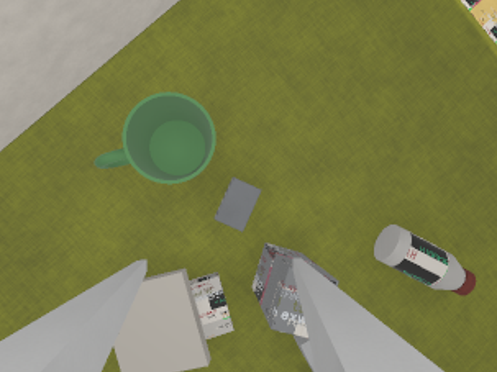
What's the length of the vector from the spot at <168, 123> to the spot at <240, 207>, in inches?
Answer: 4.9
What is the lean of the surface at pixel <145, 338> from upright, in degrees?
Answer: 76
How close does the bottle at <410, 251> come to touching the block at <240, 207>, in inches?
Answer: 6.0
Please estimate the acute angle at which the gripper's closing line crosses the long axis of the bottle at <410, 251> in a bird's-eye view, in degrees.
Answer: 28
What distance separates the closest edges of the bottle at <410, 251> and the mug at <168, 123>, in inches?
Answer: 8.6
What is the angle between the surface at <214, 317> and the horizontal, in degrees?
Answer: 0
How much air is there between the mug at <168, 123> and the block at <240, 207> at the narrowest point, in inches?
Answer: 1.3
